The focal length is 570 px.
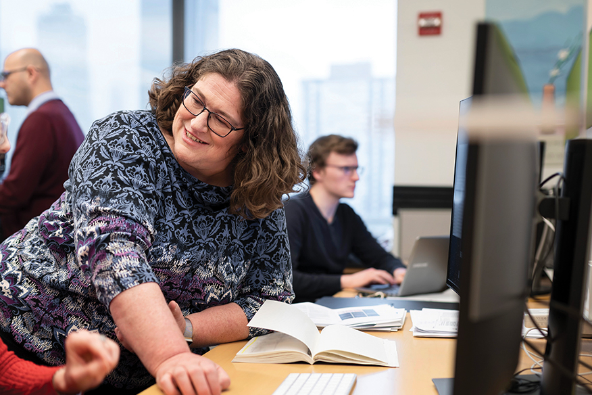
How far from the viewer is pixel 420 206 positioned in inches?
138

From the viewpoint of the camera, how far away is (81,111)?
3999 mm

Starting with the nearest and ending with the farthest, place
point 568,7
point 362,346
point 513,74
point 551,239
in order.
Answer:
point 513,74, point 362,346, point 551,239, point 568,7

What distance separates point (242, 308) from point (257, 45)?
9.56 ft

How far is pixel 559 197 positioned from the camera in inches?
32.6

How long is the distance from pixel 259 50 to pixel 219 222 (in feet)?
9.14

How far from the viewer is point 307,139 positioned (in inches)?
149

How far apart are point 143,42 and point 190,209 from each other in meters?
3.01

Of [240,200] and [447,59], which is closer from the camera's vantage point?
[240,200]

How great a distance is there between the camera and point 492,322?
600 mm

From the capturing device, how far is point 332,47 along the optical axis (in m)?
3.80

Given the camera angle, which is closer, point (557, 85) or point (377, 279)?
point (377, 279)

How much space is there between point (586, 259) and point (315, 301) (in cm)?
113

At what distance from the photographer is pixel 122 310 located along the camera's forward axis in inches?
37.1

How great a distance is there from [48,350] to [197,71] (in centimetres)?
70

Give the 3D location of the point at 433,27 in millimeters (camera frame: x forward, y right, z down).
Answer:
(3513, 812, -1006)

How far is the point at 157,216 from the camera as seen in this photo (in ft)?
3.83

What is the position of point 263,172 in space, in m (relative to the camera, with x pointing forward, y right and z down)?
(1.31, -0.08, -0.06)

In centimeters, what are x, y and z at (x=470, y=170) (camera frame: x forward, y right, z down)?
(54, 16, -2)

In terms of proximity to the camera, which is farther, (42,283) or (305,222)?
(305,222)

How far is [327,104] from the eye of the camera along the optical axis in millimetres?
3798

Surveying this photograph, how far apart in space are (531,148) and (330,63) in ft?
10.4

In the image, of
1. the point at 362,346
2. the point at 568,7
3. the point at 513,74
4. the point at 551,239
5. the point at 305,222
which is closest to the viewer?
the point at 513,74
